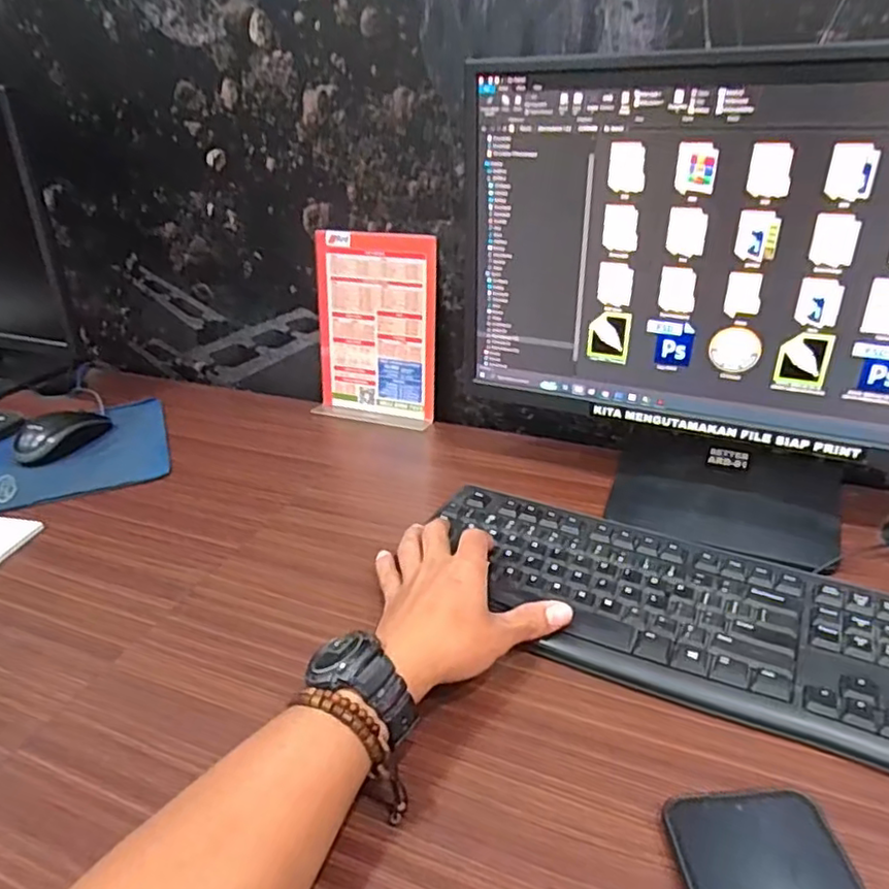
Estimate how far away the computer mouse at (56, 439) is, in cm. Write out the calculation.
Edge pixels: (13, 457), (110, 419)
Real size ~ 11.5 cm
Size in pixels = sqrt((110 - 13)**2 + (457 - 419)**2) = 104 px
Focal length ~ 650 px
Depth = focal length * real size / size in pixels = 650 * 11.5 / 104 = 71.9 cm
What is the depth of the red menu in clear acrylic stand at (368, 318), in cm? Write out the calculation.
Edge pixels: (375, 232), (373, 422)
Real size ~ 22.1 cm
Size in pixels = sqrt((375 - 373)**2 + (422 - 232)**2) = 190 px
Depth = focal length * real size / size in pixels = 650 * 22.1 / 190 = 75.6 cm
